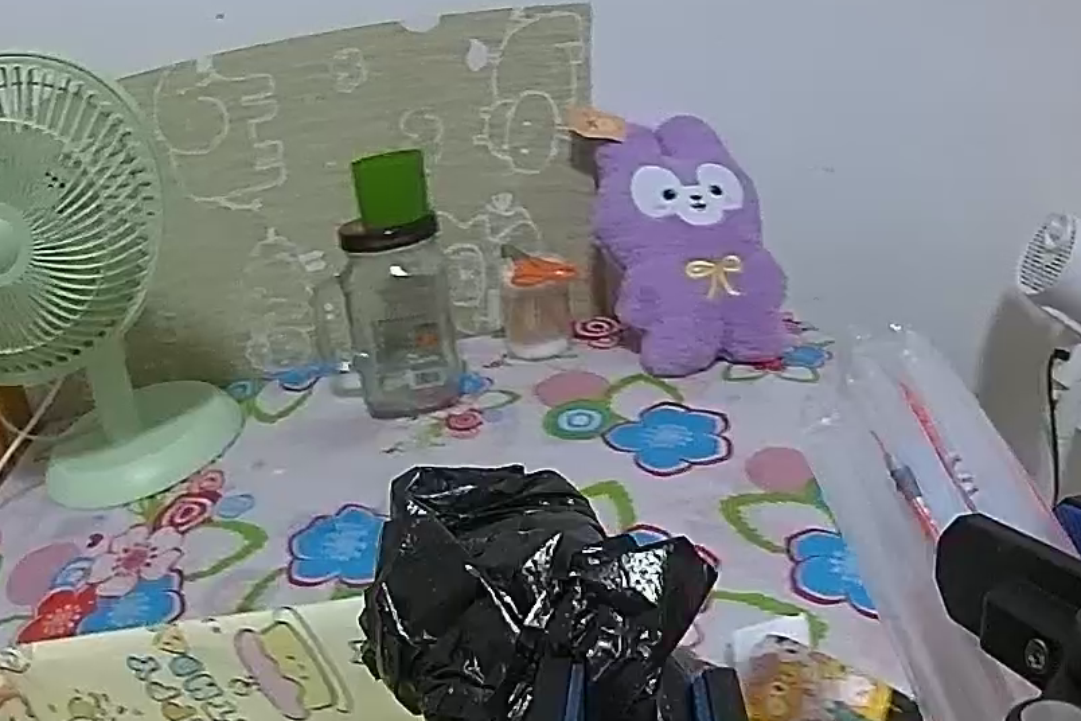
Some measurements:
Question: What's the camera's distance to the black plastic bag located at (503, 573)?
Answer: 13.6 centimetres, roughly.

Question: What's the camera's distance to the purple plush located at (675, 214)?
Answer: 61.0 centimetres, roughly.

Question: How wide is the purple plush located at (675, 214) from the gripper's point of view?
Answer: roughly 11.6 centimetres

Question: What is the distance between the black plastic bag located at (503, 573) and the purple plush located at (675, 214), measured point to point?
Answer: Looks like 52.2 centimetres.

